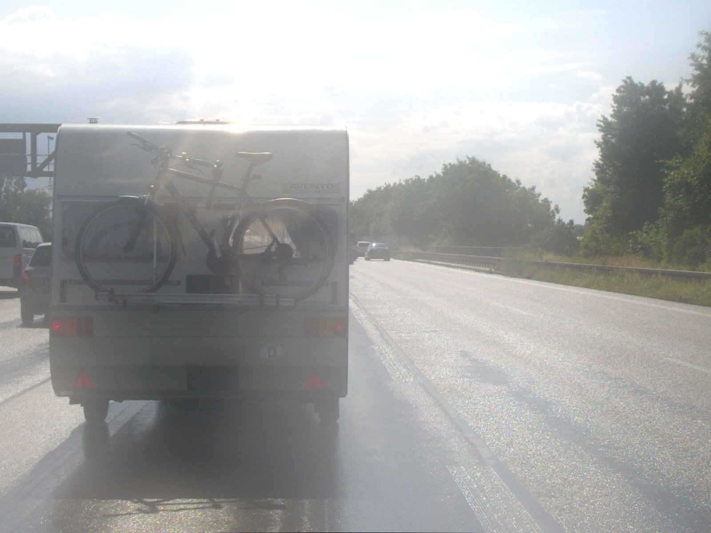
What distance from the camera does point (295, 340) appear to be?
1066 cm

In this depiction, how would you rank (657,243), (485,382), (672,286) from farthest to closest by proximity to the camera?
(657,243) > (672,286) > (485,382)

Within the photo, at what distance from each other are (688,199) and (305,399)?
45.8m

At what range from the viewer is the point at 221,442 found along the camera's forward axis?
11.1 metres

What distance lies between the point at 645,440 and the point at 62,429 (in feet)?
15.0

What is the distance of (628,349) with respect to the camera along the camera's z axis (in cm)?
2125

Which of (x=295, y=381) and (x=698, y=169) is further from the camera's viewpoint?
(x=698, y=169)

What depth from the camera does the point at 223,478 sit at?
9.94 meters

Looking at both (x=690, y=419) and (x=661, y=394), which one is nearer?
(x=690, y=419)

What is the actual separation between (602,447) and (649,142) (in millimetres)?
56896

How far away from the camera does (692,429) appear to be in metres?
12.4

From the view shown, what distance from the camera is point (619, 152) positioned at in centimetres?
7009

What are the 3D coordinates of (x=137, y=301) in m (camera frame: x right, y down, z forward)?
(-1.47, 0.23, 10.28)

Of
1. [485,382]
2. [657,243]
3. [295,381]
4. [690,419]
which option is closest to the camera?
[295,381]

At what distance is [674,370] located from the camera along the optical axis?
18.2 metres

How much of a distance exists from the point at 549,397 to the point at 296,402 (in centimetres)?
477

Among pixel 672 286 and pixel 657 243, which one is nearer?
pixel 672 286

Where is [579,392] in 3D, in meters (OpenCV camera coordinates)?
(2.26, 1.27, 15.39)

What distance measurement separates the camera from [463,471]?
10.1 m

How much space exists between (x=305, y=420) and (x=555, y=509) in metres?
2.54

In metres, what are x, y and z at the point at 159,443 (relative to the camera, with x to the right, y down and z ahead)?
(-1.42, 1.27, 11.02)

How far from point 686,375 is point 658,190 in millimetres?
50121

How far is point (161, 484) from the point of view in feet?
30.9
